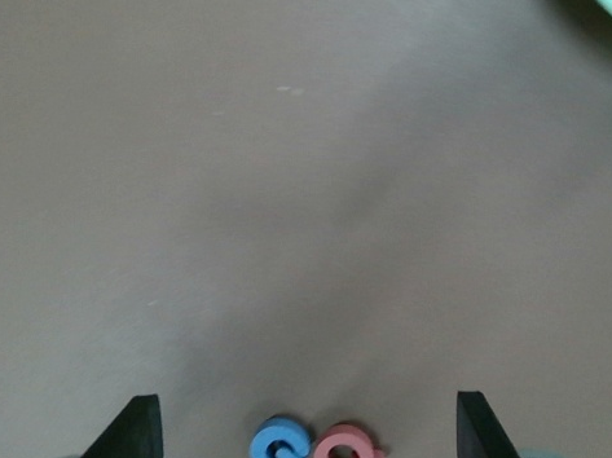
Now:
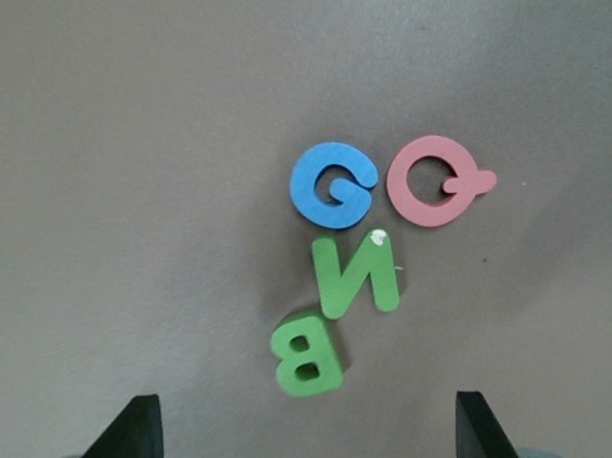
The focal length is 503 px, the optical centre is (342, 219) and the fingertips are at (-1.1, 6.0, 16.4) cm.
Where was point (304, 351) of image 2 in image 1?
out of view
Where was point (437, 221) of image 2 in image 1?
out of view
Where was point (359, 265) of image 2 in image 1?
out of view
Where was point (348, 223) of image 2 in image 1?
out of view
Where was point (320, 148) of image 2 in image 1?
[272, 429]
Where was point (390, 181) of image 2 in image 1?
[316, 456]
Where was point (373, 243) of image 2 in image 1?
out of view
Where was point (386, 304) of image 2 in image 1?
out of view
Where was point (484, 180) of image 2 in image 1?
out of view
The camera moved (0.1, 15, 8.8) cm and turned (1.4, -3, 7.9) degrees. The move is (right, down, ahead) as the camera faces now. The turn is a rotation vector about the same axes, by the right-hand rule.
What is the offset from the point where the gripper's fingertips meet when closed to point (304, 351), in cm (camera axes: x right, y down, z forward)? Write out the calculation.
In image 1: out of view, so can't triangulate
Estimated depth ≈ 19.6 cm
Right of the camera = (x - centre x) × depth / focal length = (304 - 342) × 19.6 / 503 = -1.5 cm
Down from the camera = (y - centre y) × depth / focal length = (351 - 219) × 19.6 / 503 = 5.1 cm
Offset = (right, down, depth) - fingertips = (-1.5, 5.1, 19.6) - (-1.1, 6.0, 16.4) = (-0.4, -0.9, 3.2) cm
Between the fingers? no
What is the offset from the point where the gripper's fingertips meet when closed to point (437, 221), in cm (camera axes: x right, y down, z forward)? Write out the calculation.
In image 1: out of view, so can't triangulate
Estimated depth ≈ 18.3 cm
Right of the camera = (x - centre x) × depth / focal length = (437 - 342) × 18.3 / 503 = 3.5 cm
Down from the camera = (y - centre y) × depth / focal length = (221 - 219) × 18.3 / 503 = 0.1 cm
Offset = (right, down, depth) - fingertips = (3.5, 0.1, 18.3) - (-1.1, 6.0, 16.4) = (4.6, -5.9, 1.9) cm
Between the fingers? no
